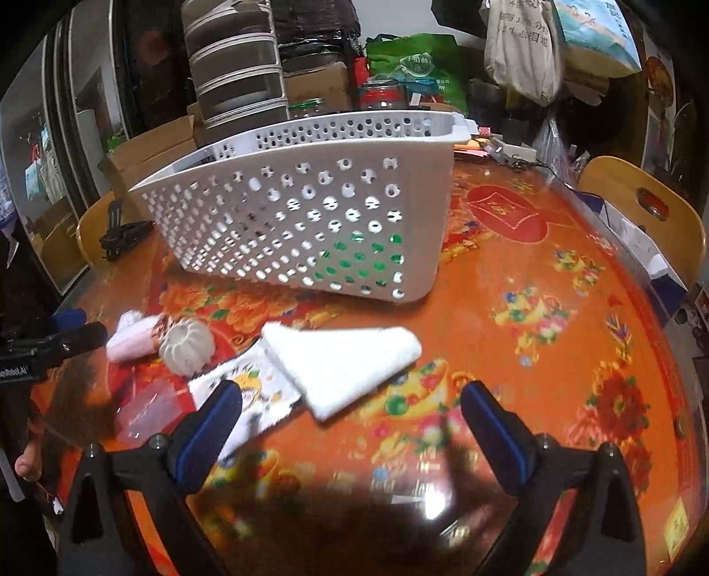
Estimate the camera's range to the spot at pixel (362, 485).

approximately 11.8 cm

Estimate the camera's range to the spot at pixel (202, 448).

approximately 7.0 cm

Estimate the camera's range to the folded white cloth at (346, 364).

approximately 14.4 cm

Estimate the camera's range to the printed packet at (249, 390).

approximately 15.3 cm

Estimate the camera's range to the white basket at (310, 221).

approximately 15.5 cm

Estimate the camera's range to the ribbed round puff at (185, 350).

approximately 15.6 cm

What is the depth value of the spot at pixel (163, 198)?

approximately 17.8 cm

